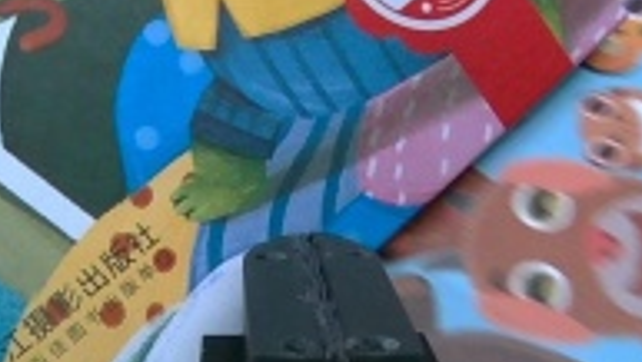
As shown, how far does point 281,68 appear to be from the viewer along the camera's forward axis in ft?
0.406

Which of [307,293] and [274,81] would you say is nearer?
[307,293]

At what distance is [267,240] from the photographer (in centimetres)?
10.0

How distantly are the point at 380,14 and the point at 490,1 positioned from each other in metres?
0.020

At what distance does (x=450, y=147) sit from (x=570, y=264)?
27 millimetres

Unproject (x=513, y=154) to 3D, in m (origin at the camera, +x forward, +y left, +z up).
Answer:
(0.128, -0.032, 0.004)

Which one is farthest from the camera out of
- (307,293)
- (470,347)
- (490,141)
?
(490,141)

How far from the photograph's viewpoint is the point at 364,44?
0.417 ft

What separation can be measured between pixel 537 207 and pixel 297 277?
52 mm

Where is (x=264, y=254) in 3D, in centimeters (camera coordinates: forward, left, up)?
(9.3, 0.7, -1.0)

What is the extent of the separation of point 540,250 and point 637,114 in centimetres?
3.2

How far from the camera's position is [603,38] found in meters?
0.140

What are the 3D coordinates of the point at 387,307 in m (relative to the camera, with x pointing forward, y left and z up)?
(0.081, -0.007, -0.014)

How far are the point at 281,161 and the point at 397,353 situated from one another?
56 millimetres

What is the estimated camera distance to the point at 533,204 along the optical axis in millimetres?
122

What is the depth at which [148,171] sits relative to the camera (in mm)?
117

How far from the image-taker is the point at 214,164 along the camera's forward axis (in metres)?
0.120

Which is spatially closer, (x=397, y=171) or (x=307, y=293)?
(x=307, y=293)

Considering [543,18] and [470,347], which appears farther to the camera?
[543,18]

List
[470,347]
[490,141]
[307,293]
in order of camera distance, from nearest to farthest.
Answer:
[307,293]
[470,347]
[490,141]

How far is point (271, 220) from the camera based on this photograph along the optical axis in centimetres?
11.4

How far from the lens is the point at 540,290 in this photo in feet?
0.370

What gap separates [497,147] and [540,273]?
0.082 ft
